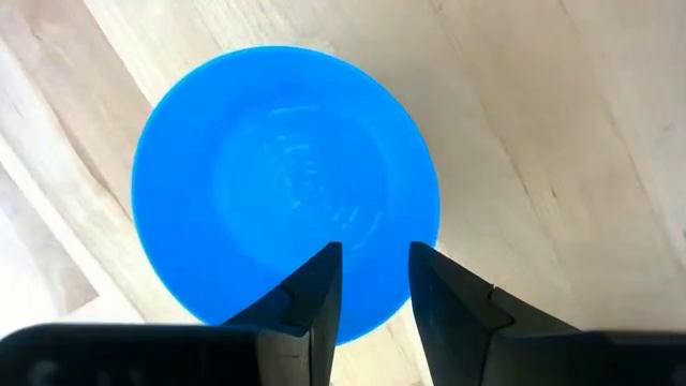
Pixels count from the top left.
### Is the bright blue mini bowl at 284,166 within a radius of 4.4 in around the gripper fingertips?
yes

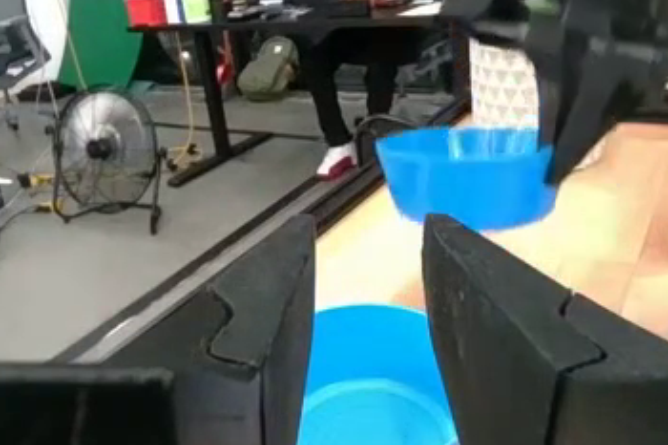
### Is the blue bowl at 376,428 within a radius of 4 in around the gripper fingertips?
no

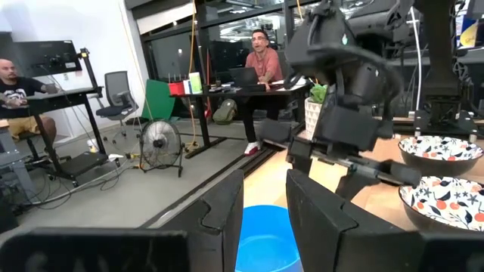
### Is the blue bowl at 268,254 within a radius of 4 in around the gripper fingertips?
no

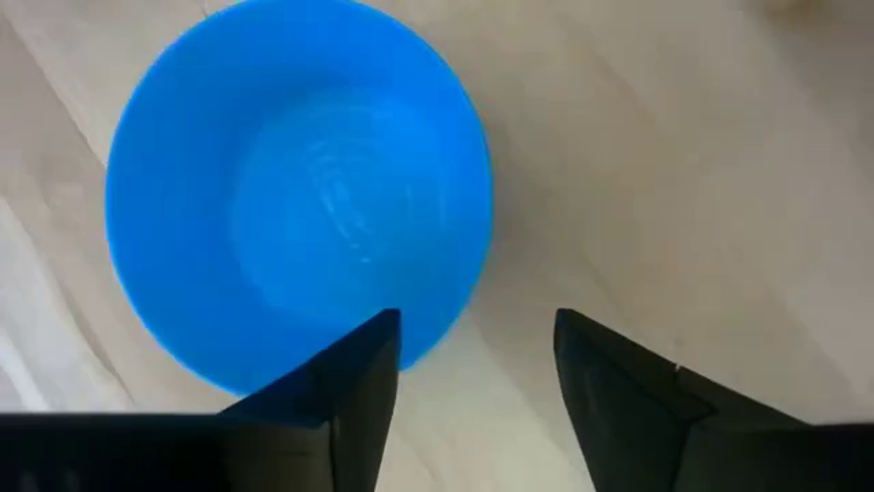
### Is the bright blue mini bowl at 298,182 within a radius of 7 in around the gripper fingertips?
yes

